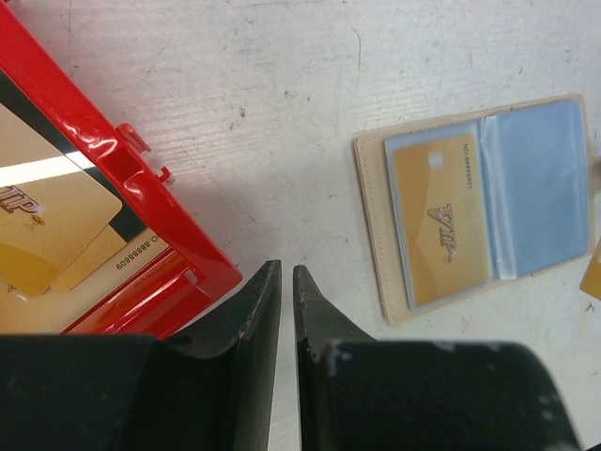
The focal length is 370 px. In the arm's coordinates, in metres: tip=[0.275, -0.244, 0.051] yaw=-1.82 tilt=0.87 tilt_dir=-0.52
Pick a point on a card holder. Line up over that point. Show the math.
Card holder: pixel (486, 188)
Where the gripper would land: (267, 259)
Offset right in the picture ≈ 0.124 m
Offset up in the picture ≈ 0.038 m
Picture right, in the arm's axes = (cos(yaw), sin(yaw)) = (cos(-1.82), sin(-1.82)) = (-0.247, -0.969)
Picture up, in the arm's axes = (-sin(yaw), cos(yaw)) = (0.969, -0.247)
Move = offset right × picture right + offset up × picture up = 0.124 × (-0.247, -0.969) + 0.038 × (0.969, -0.247) = (0.006, -0.130) m
New position = tip + move = (0.275, -0.244) + (0.006, -0.130) = (0.281, -0.374) m
Distance to move = √(0.006² + (-0.130)²) = 0.130 m
Lined up to begin with (within 0.02 m)? 0.130 ≥ 0.02, so no
